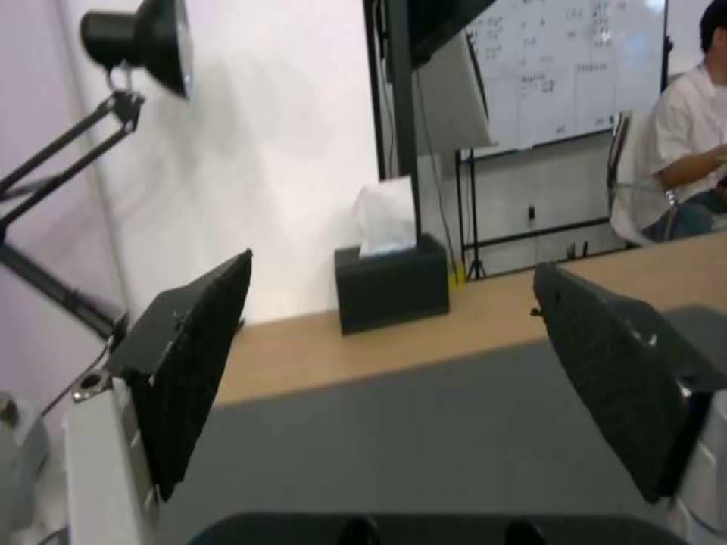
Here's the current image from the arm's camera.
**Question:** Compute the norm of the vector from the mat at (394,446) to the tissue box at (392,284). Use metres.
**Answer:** 0.284 m

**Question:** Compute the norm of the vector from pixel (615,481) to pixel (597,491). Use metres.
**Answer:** 0.019 m

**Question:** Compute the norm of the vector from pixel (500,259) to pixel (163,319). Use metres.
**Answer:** 3.138 m

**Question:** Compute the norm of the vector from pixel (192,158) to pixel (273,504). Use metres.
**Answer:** 0.549 m

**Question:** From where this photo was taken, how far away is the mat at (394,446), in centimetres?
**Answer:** 40.5 cm

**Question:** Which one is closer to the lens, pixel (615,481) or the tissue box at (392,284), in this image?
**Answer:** pixel (615,481)

